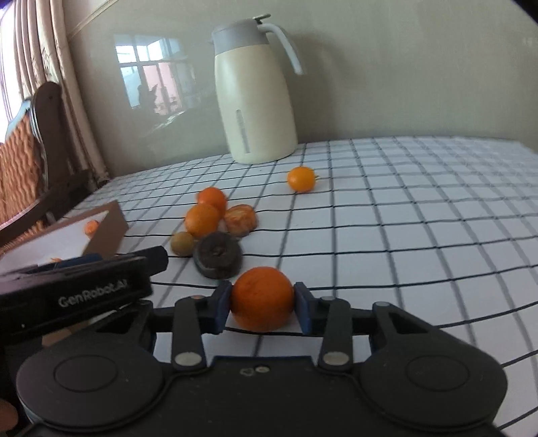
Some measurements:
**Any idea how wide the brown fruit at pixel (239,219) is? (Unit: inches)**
1.3 inches

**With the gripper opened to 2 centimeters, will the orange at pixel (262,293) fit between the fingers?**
no

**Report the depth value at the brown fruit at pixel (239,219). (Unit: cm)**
25.0 centimeters

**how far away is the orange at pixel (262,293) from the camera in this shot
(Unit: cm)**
11.9 centimeters

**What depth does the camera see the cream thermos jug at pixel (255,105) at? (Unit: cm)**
38.3 centimeters

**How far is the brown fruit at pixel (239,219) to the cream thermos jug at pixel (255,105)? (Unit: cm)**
23.7 centimeters

